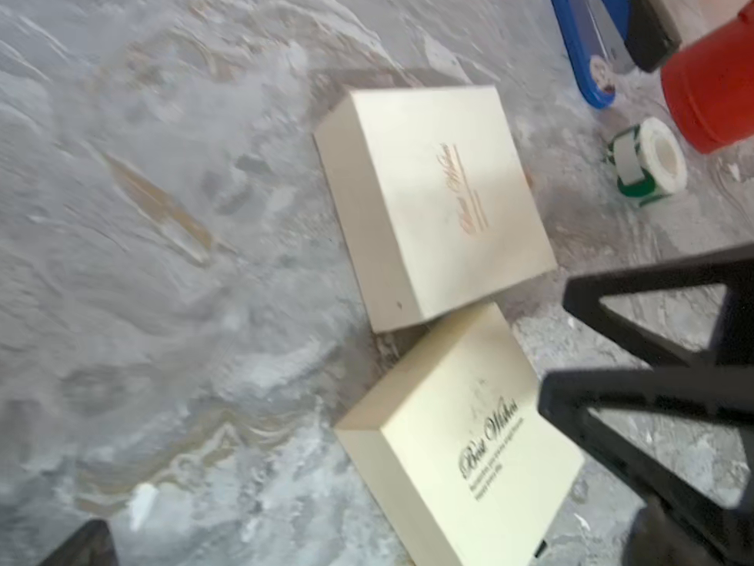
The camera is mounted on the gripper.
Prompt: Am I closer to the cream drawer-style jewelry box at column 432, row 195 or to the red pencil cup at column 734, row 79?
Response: The cream drawer-style jewelry box

